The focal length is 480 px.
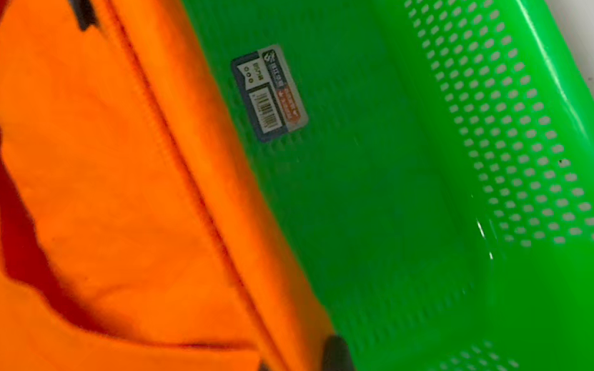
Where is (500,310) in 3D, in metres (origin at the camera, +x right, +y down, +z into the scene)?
(0.118, 0.065, 0.294)

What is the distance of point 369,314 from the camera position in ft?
0.97

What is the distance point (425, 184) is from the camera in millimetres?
307

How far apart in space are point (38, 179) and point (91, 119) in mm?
30

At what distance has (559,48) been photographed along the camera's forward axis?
0.23 meters

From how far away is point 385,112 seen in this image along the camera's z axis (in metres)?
0.31

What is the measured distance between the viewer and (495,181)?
27.9cm

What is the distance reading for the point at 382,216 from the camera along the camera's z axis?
30.3 centimetres

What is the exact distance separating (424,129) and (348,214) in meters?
0.07

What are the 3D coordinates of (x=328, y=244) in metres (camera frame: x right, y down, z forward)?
(0.019, 0.030, 0.296)

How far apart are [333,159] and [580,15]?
0.23 m

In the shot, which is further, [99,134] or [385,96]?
[385,96]

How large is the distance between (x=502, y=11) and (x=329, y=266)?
0.16 m

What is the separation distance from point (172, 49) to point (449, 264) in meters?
0.26

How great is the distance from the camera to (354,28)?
310 millimetres

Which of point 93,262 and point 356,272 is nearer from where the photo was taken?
point 93,262

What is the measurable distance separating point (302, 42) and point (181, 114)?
238mm

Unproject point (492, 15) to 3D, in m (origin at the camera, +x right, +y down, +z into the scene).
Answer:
(0.102, -0.083, 0.240)

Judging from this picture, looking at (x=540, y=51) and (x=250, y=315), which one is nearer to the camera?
(x=250, y=315)

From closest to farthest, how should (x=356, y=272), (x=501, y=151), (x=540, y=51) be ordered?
(x=540, y=51), (x=501, y=151), (x=356, y=272)

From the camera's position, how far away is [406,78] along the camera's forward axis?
12.17 inches

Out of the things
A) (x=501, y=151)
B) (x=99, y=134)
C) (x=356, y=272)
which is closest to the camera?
(x=99, y=134)

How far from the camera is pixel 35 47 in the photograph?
129 millimetres
